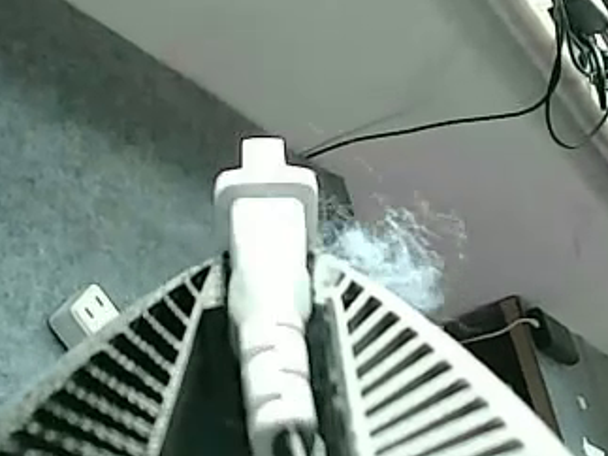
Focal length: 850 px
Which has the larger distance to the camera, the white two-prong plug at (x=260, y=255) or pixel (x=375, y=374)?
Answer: It would be the white two-prong plug at (x=260, y=255).
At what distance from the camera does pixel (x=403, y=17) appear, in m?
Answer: The depth is 0.733 m.
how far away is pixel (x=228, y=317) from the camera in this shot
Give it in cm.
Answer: The depth is 12.7 cm.
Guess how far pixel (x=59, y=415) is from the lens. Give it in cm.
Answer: Around 9.9 cm.
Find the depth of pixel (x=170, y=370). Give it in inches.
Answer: Pixel (x=170, y=370) sits about 4.4 in away.
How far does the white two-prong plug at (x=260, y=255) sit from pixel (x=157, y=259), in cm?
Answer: It comes to 42.5 cm.
